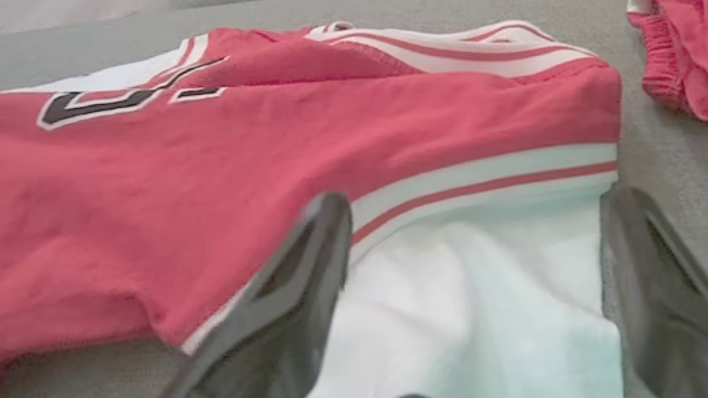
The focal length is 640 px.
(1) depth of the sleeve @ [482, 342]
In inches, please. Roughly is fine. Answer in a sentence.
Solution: It's roughly 7 inches from the lens.
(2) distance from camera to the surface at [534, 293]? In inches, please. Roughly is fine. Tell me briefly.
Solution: Roughly 8 inches.
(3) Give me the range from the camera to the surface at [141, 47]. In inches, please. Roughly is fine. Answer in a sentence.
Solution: It's roughly 16 inches from the lens.
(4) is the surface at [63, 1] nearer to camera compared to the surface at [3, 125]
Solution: No
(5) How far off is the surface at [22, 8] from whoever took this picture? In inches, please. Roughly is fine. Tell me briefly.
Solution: Roughly 65 inches from the viewpoint.
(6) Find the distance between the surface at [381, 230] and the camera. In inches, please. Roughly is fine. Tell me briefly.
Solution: Somewhere near 9 inches.
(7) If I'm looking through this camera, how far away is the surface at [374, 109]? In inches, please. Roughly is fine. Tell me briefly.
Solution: 9 inches, roughly.
